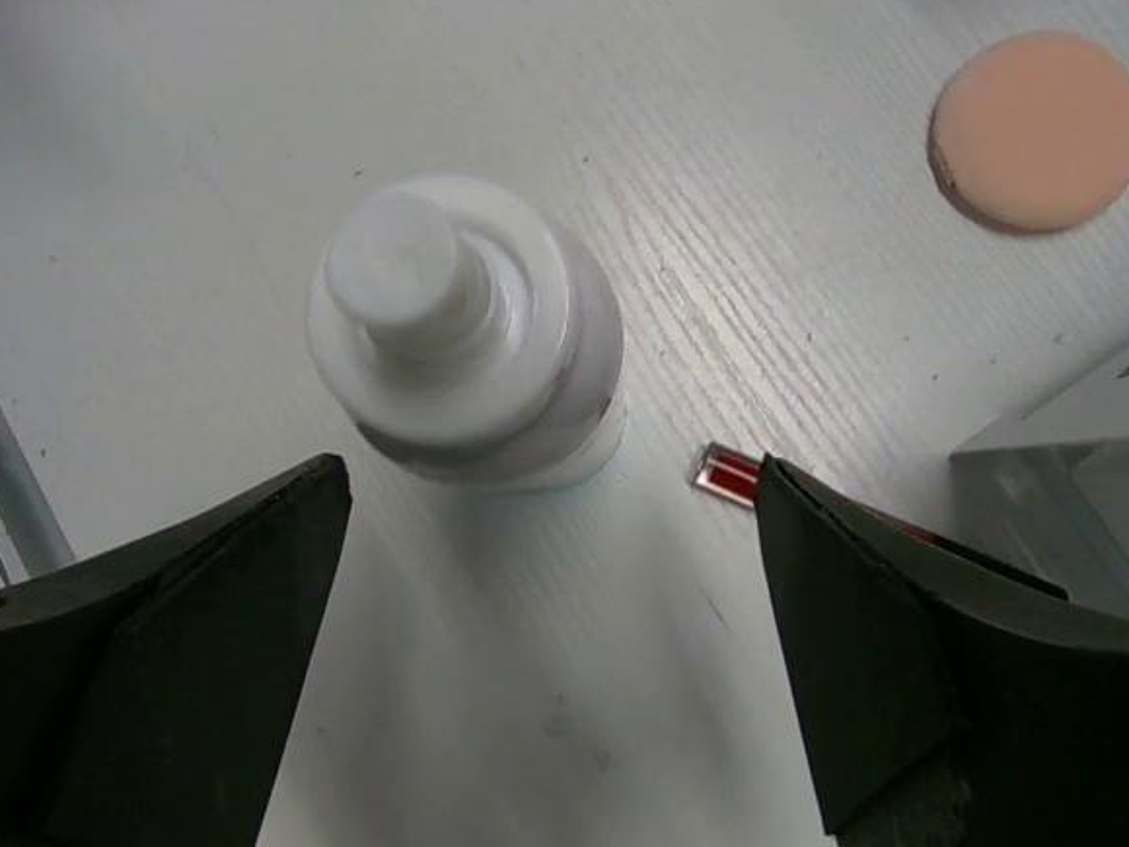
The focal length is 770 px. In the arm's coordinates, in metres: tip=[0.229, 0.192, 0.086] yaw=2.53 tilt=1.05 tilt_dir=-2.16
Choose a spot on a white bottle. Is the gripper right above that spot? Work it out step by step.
White bottle: pixel (468, 339)
Spot straight below the gripper: (550, 476)
Gap right in the image ~ -0.004 m
Gap up in the image ~ 0.012 m
Image right, in the arm's axes = (cos(yaw), sin(yaw)) = (cos(2.53), sin(2.53)) = (-0.819, 0.574)
Image up, in the arm's axes = (-sin(yaw), cos(yaw)) = (-0.574, -0.819)
Move = gap right * image right + gap up * image up = -0.004 * (-0.819, 0.574) + 0.012 * (-0.574, -0.819) = (-0.004, -0.012) m
Goal = tip + move = (0.229, 0.192) + (-0.004, -0.012) = (0.225, 0.180) m
Distance to move = sqrt((-0.004)**2 + (-0.012)**2) = 0.013 m
Lined up (within 0.02 m)? 0.013 < 0.02, so yes
